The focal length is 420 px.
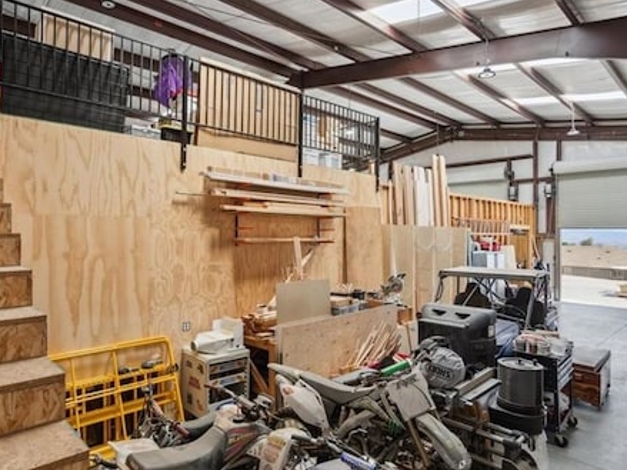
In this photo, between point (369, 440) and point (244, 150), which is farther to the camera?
point (244, 150)

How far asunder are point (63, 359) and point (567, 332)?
8544 millimetres

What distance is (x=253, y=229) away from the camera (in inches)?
188

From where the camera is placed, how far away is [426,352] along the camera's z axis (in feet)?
10.9

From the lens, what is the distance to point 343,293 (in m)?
5.41

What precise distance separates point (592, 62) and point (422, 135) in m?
6.56

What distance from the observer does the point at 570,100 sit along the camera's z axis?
9.11 meters

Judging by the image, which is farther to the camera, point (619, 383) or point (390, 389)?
point (619, 383)

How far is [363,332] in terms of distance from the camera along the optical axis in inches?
188

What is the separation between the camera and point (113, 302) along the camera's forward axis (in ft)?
11.5

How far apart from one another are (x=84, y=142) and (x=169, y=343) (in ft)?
6.30

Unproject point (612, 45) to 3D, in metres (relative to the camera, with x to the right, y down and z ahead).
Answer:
(3.43, -2.21, 5.34)

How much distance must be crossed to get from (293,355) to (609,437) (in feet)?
9.70

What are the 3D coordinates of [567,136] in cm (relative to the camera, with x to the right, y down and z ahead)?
(634, -249, 1150)

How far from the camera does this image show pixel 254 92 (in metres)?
5.07

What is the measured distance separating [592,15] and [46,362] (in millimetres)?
6543

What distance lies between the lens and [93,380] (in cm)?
330

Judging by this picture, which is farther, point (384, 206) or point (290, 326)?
point (384, 206)

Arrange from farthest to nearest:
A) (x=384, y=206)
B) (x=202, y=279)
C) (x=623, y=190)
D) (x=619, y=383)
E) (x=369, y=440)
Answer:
(x=623, y=190) → (x=384, y=206) → (x=619, y=383) → (x=202, y=279) → (x=369, y=440)

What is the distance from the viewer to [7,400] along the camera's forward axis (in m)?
1.66

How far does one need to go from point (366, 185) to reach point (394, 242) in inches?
37.9

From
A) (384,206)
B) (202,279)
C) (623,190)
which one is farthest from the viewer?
(623,190)

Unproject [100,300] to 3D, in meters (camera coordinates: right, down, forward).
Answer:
(-1.81, 0.56, 3.42)
